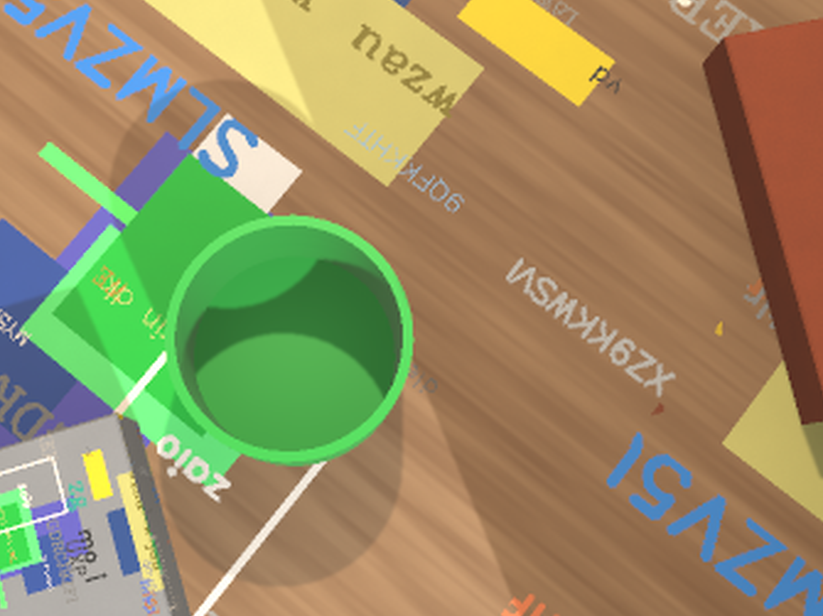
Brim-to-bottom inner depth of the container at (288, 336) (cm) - 4.5 centimeters
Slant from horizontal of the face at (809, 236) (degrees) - 0 degrees
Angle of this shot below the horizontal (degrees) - 80 degrees
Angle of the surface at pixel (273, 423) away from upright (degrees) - 90 degrees
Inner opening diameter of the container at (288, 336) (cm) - 6.9 centimeters
